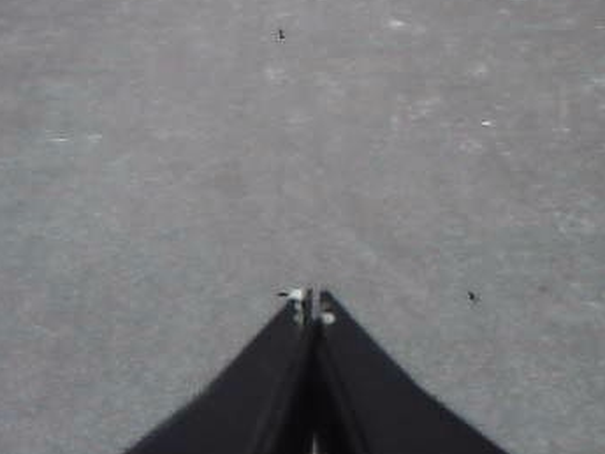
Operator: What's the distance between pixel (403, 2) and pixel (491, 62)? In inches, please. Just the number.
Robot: 4.1
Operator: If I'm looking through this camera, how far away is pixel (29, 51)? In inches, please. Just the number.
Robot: 19.6
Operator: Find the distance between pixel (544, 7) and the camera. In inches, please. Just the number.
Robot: 21.2
